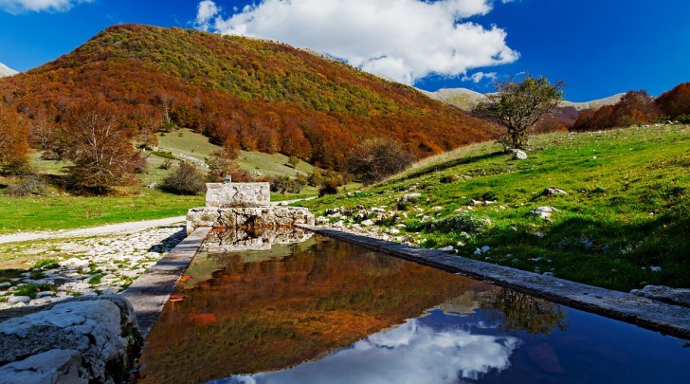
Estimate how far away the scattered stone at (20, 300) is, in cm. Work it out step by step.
Endpoints: (7, 300), (30, 298)
Actual span ~ 29.4 cm
Span in pixels = sqrt((30 - 7)**2 + (300 - 298)**2) = 23 px
Focal length ~ 350 px
Distance from the camera = focal length * actual span / span in pixels = 350 * 29.4 / 23 = 447.4 cm
